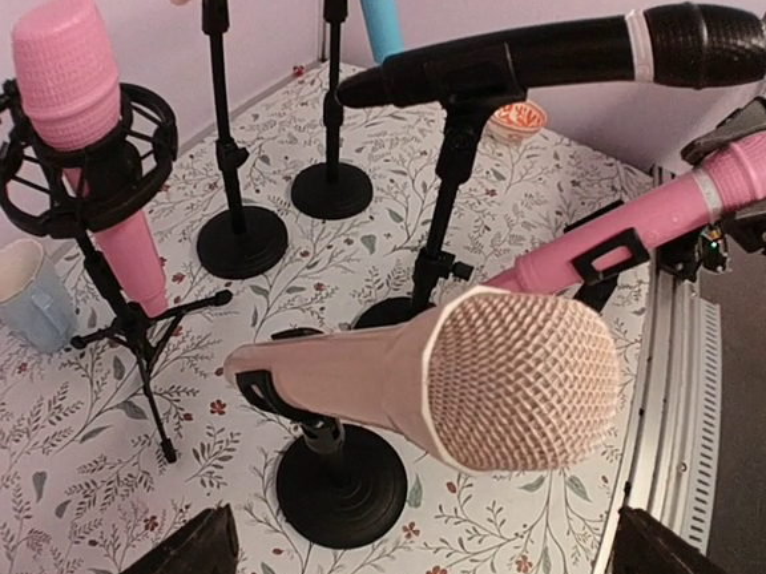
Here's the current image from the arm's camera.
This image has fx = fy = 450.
To place the cream-coloured handheld microphone near (x=498, y=380) at the light blue mug near (x=36, y=307), the robot would have to move it horizontally to the left in the image.
To place the black microphone near (x=686, y=44) at the pink microphone near (x=67, y=68), the robot would have to move it horizontally to the left in the image.
Looking at the image, the light blue mug near (x=36, y=307) is positioned relative to the pink microphone near (x=67, y=68) in this vertical direction: down.
the pink microphone near (x=67, y=68) is the destination; in depth from the camera, the light blue mug near (x=36, y=307) goes closer
Along the camera's depth axis, the light blue mug near (x=36, y=307) relative to the cream-coloured handheld microphone near (x=498, y=380) is farther.
the depth move for the cream-coloured handheld microphone near (x=498, y=380) to reach the black microphone near (x=686, y=44), relative to the camera, is farther
